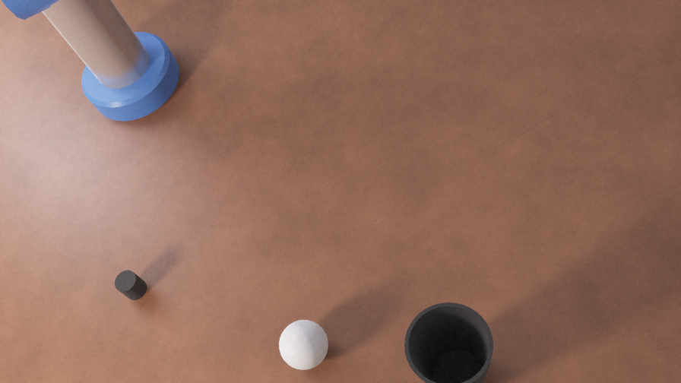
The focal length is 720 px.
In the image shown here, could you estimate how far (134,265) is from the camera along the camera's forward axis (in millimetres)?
737

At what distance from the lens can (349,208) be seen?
714mm

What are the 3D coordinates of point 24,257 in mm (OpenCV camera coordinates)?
(-336, 71, 772)

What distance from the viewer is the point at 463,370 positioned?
1.999 ft

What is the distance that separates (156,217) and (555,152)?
408mm

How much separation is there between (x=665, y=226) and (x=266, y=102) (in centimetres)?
42.3

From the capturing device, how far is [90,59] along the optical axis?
0.771 m

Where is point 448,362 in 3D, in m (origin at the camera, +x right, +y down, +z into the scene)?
(0.091, 0.145, 0.615)

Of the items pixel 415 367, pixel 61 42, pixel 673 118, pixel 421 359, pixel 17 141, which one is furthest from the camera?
pixel 61 42

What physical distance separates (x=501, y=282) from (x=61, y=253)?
453 millimetres

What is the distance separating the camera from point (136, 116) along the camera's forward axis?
2.701 ft

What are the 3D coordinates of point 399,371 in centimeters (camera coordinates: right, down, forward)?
(5.1, 15.6, 62.5)

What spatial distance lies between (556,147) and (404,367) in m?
0.257

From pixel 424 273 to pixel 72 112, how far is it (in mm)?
473

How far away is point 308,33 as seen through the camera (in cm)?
83.8

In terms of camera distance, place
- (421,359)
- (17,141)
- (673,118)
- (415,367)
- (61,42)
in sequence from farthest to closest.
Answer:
(61,42) → (17,141) → (673,118) → (421,359) → (415,367)

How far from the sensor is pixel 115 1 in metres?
0.939

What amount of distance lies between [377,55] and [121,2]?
0.363m

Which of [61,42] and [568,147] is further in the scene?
[61,42]

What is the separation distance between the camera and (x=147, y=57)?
32.33 inches

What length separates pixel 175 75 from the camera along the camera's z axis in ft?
2.745
